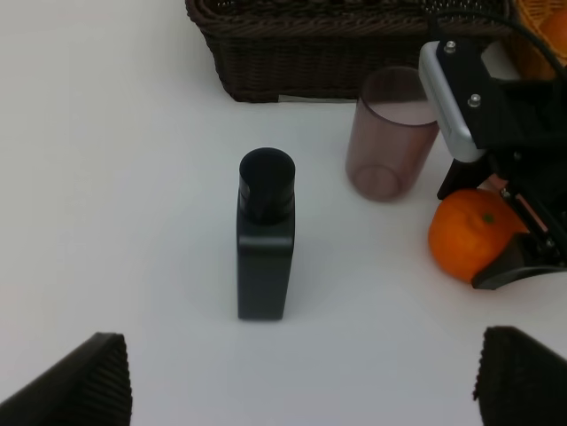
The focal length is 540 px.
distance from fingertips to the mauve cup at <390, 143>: 0.30 m.
